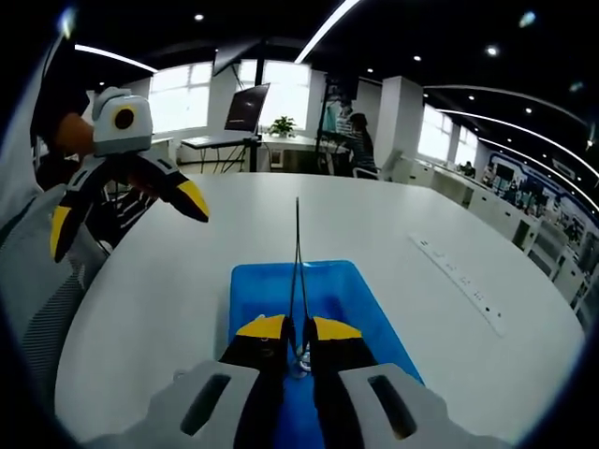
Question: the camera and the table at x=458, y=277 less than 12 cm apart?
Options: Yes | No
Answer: No

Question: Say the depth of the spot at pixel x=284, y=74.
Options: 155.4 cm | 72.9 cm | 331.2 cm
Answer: 331.2 cm

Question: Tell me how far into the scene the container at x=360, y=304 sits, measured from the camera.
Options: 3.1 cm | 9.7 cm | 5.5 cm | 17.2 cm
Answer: 17.2 cm

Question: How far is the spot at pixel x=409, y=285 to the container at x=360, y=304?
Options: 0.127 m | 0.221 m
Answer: 0.127 m

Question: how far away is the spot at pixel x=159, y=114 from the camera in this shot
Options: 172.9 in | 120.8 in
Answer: 120.8 in

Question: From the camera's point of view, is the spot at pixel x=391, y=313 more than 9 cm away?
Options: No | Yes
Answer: Yes

